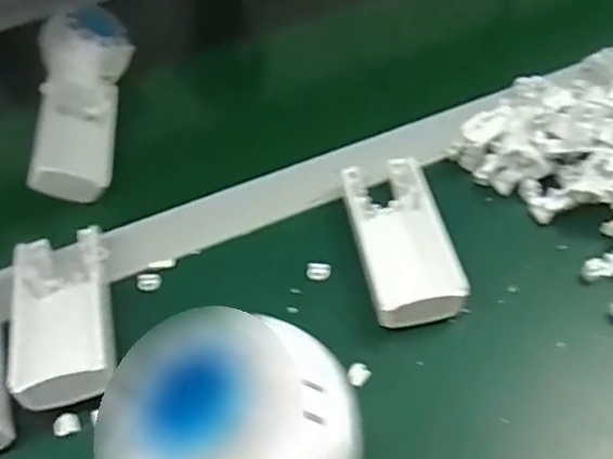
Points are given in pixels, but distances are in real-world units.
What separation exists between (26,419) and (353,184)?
21.9 centimetres

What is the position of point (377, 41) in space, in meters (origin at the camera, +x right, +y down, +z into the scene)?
(0.184, -0.486, 1.645)

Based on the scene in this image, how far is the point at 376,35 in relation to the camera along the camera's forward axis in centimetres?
163.6

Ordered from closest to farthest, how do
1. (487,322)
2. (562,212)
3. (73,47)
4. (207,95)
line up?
1. (487,322)
2. (562,212)
3. (73,47)
4. (207,95)

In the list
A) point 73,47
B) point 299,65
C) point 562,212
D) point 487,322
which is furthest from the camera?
point 299,65

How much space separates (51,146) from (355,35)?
4.202 feet

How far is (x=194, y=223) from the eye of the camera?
0.411 meters

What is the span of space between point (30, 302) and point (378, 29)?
1439 millimetres

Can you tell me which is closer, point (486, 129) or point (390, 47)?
point (486, 129)

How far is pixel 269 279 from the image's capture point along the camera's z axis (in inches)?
14.53

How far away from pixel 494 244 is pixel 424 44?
1.448 meters

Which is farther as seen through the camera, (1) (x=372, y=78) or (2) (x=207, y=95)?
(1) (x=372, y=78)

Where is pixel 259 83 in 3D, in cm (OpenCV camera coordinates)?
(-10.6, -32.7, 142.6)

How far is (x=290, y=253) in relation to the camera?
37.6cm

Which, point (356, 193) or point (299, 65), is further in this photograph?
point (299, 65)

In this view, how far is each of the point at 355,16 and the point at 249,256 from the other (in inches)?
52.21

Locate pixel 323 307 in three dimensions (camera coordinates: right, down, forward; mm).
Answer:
(9, 44, 356)

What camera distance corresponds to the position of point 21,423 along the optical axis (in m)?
0.321

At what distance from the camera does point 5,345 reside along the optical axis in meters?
0.323

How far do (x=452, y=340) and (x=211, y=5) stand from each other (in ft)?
3.457

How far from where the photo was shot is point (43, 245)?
379 mm

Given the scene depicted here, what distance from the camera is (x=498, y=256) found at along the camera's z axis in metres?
0.365

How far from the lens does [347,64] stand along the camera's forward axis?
1606 millimetres
